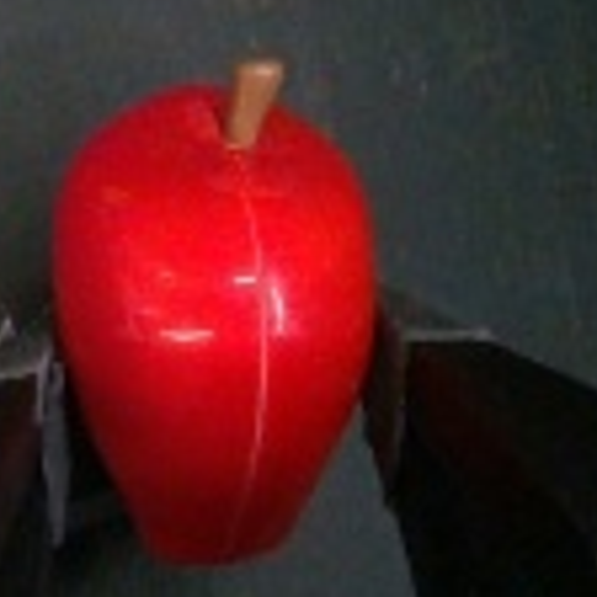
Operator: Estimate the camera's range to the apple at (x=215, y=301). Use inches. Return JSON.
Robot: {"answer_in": 4.4}
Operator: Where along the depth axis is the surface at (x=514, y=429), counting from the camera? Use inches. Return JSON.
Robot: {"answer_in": 3.9}
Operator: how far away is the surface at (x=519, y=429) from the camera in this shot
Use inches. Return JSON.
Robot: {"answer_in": 3.9}
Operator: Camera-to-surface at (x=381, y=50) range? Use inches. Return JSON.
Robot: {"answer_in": 9.1}
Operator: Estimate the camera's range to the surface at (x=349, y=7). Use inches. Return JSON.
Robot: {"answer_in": 9.0}
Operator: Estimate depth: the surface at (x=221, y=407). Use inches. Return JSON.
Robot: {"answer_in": 4.4}
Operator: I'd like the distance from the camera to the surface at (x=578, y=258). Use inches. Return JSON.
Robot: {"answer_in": 9.8}
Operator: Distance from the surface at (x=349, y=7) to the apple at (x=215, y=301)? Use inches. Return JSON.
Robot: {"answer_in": 5.2}
